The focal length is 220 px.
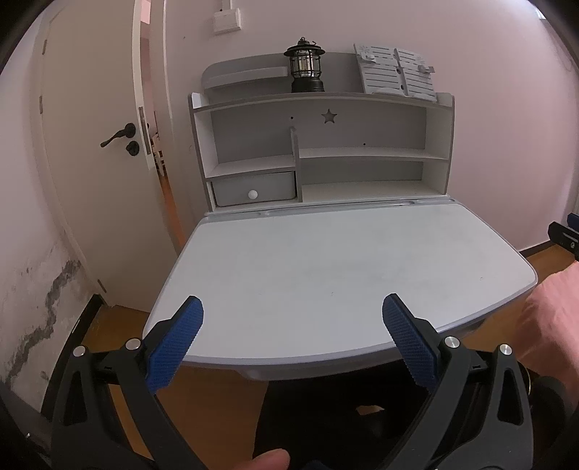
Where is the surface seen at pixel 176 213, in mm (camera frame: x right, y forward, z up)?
(-451, 808, 86)

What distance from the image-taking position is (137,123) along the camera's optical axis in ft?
1.728

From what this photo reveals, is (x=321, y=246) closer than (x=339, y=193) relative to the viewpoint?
Yes

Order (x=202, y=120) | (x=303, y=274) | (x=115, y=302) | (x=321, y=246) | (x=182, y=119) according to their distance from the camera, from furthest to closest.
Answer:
(x=115, y=302)
(x=182, y=119)
(x=202, y=120)
(x=321, y=246)
(x=303, y=274)

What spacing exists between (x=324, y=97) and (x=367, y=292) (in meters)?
0.486

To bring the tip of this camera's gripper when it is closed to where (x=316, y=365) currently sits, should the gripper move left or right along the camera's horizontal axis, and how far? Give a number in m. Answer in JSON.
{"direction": "right", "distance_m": 0.034}

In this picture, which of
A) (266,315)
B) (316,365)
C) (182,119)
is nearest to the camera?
(316,365)

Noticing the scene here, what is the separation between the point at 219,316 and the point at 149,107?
2.532 ft

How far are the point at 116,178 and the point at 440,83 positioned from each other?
1.282 m

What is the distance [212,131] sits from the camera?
627 mm

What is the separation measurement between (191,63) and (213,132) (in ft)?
0.890

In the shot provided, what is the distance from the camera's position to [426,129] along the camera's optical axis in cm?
62.7

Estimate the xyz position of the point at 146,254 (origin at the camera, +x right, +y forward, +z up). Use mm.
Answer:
(-609, 807, -84)

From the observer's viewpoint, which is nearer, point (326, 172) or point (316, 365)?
point (316, 365)

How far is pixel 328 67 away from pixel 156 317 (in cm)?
76.4

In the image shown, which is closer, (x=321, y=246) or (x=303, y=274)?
(x=303, y=274)

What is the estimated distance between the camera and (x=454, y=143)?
67.0 centimetres

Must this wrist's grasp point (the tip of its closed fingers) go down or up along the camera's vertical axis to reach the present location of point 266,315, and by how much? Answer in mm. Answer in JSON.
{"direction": "down", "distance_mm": 80}

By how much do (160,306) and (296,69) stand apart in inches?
25.02

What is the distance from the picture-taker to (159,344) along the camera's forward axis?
0.066 m

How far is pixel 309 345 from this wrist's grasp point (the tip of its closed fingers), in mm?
165

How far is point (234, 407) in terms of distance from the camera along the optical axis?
668 millimetres

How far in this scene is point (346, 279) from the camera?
353 millimetres

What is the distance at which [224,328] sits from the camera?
0.283 m

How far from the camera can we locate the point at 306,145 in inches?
26.39

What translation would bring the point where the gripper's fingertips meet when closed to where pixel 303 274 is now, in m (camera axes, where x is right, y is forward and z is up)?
(0.025, 0.241, -0.033)

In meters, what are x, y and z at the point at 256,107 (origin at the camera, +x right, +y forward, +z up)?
(-0.102, 0.601, 0.395)
